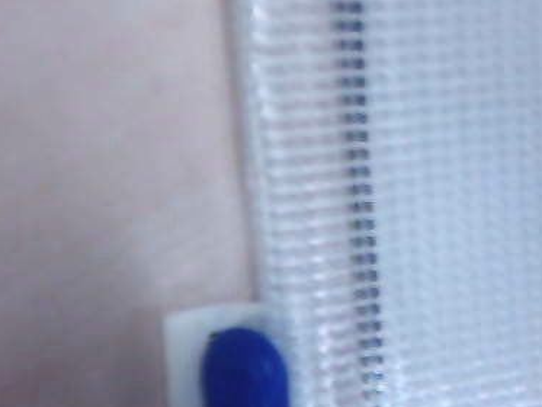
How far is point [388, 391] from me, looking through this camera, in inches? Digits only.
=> 4.3
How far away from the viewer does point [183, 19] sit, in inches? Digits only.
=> 3.8
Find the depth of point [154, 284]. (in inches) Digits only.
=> 3.9
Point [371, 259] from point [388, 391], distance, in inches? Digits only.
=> 0.9
